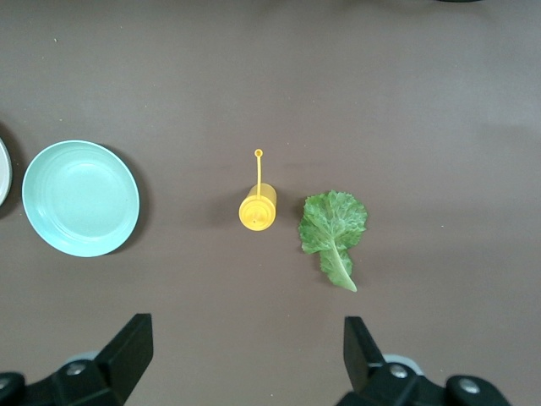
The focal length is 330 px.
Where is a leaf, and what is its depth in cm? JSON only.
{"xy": [331, 227], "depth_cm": 54.9}
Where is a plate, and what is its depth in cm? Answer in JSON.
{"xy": [79, 189], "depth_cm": 56.3}
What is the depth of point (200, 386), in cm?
62.9
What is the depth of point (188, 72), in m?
0.531
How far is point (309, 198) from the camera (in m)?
0.552
